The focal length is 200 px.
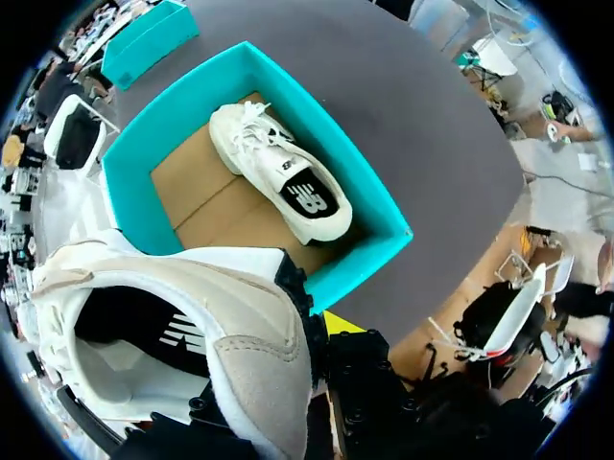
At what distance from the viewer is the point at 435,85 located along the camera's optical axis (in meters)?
0.346

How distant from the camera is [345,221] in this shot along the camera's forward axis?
0.757 ft

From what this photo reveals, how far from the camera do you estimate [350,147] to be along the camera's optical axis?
199 mm

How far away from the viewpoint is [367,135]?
34.0cm

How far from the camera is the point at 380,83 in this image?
340 mm

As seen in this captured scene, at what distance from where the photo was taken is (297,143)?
341mm

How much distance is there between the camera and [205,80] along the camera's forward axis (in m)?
0.222

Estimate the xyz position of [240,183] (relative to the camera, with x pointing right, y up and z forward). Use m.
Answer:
(-0.110, 0.088, 0.326)

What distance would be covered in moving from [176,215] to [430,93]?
643mm

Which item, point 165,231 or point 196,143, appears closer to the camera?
point 165,231

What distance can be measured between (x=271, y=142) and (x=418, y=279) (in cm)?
35.3

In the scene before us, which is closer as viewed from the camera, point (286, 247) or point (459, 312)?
point (286, 247)

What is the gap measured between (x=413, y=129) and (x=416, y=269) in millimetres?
291

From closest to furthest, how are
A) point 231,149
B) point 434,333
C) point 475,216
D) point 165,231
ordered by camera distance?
point 231,149 → point 165,231 → point 475,216 → point 434,333

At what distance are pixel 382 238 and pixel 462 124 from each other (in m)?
0.436

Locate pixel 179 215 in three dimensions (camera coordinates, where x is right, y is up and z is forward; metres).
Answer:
(-0.230, 0.037, 0.321)

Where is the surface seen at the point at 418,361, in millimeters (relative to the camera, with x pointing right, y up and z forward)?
(855, -955, 1129)

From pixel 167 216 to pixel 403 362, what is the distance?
5.207 feet

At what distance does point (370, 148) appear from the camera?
1.117ft

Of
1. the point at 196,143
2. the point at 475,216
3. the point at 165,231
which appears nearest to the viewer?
the point at 165,231

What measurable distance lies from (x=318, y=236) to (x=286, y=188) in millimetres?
94

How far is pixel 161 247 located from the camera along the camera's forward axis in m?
0.260

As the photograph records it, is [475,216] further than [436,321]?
No
